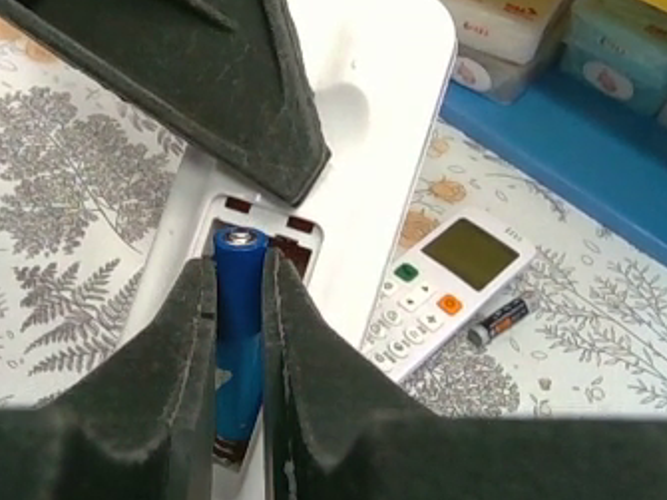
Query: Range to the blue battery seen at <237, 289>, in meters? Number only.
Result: 0.138
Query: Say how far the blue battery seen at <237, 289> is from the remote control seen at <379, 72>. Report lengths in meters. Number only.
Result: 0.053
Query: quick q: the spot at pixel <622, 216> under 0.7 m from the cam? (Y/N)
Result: Y
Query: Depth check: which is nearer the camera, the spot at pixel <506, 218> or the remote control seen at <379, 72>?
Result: remote control seen at <379, 72>
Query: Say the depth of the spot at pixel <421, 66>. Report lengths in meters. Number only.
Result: 0.158
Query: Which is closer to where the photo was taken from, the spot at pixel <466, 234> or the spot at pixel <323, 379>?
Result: spot at pixel <323, 379>
